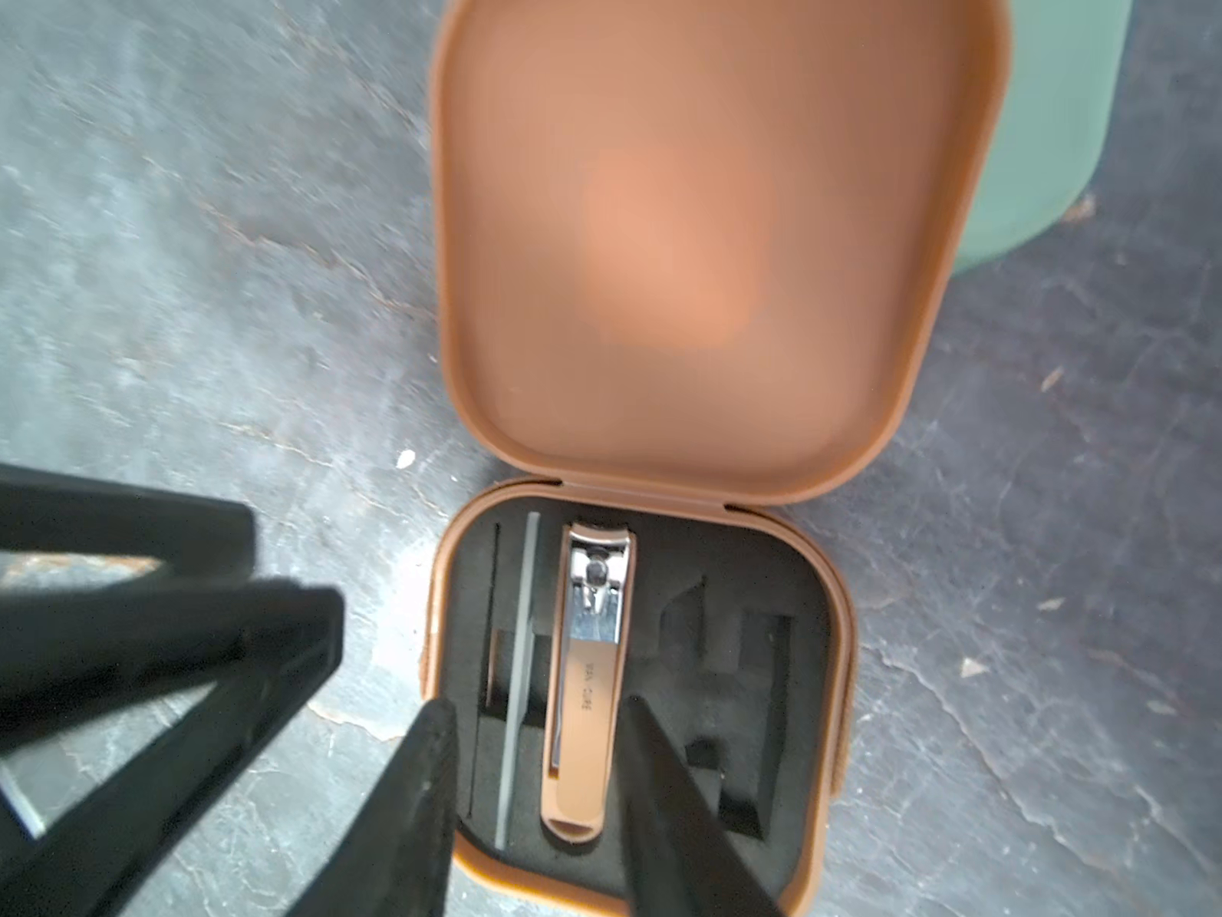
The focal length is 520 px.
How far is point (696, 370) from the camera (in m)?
0.125
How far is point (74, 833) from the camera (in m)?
0.065
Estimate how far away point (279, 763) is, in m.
0.176
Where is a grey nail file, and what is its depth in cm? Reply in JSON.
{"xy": [531, 522], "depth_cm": 14.0}
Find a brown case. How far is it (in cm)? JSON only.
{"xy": [706, 174], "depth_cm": 11.7}
